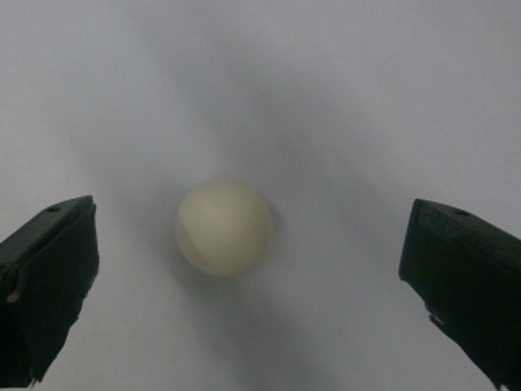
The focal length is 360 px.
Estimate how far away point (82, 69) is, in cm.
17.1
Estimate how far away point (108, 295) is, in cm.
15.8
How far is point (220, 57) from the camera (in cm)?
18.0
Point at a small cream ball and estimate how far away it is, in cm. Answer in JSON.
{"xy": [223, 227], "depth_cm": 13.2}
